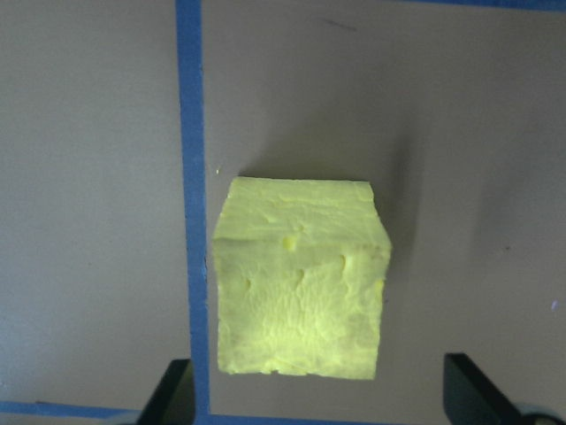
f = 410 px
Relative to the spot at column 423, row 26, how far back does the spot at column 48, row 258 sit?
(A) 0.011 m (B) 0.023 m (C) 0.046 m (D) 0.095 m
C
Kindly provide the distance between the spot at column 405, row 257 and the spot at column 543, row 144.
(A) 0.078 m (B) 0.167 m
A
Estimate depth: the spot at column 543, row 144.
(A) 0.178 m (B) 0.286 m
A
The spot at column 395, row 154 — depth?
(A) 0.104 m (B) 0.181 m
B
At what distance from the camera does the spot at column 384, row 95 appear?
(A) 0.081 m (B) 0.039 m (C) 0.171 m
C
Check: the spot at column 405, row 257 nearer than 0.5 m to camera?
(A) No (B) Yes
B
